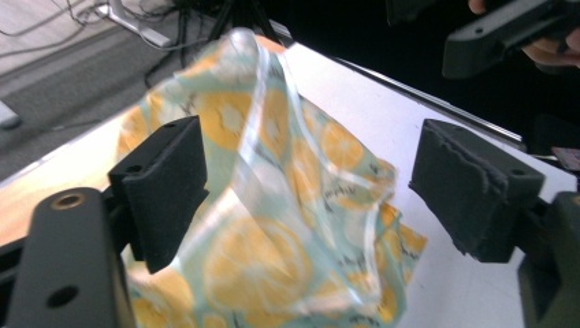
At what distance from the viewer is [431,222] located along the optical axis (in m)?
0.362

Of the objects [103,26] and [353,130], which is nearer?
[353,130]

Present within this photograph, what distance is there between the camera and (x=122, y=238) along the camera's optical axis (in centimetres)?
7.4

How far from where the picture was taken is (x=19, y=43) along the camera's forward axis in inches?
55.88

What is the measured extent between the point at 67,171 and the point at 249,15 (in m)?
1.403

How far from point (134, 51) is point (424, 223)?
1.638 meters

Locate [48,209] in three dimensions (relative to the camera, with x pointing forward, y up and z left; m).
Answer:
(0.064, -0.010, 0.052)

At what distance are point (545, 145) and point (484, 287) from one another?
0.747 m

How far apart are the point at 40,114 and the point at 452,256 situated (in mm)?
1493

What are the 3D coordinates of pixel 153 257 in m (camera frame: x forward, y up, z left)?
(0.080, -0.025, 0.037)

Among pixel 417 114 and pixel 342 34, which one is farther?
pixel 342 34

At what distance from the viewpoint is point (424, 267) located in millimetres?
327

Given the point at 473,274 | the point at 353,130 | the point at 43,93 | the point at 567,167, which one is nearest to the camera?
the point at 473,274

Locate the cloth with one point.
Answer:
(274,205)

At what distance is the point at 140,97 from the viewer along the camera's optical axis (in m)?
1.321

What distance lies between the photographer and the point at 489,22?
169 mm

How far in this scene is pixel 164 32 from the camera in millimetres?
1633

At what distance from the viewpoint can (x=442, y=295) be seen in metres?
0.311
